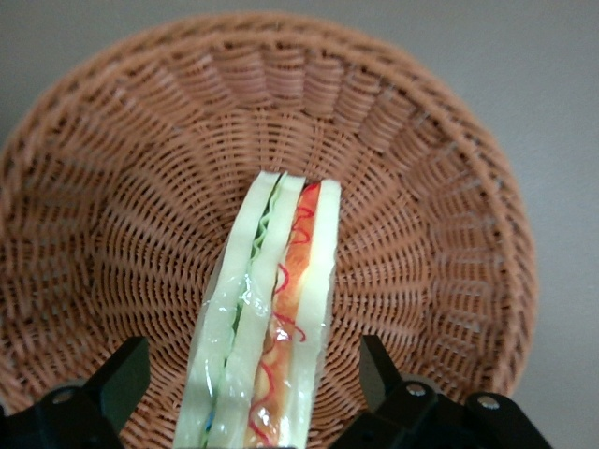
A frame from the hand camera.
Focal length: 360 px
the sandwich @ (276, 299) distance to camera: 15 cm
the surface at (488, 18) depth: 22 cm
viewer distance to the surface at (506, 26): 22 cm
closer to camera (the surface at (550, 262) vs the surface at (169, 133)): The surface at (169, 133)
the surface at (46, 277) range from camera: 21 cm
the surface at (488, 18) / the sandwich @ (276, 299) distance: 21 cm
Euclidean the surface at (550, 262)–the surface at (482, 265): 8 cm
